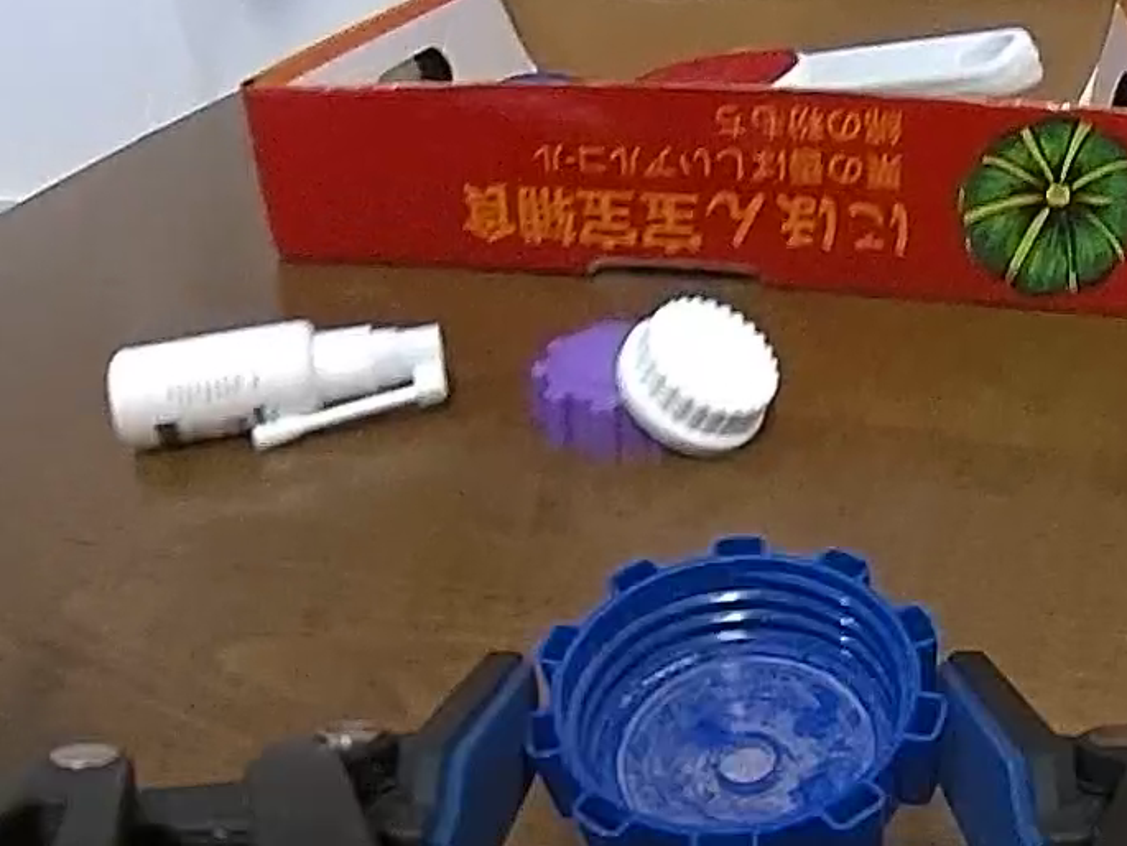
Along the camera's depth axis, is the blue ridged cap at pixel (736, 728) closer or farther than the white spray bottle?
closer

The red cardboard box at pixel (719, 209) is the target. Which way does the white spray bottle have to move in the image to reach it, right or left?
right

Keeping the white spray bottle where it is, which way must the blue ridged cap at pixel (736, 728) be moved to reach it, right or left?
left

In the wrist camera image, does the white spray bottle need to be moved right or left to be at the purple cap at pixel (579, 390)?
right

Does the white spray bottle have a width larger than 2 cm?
yes

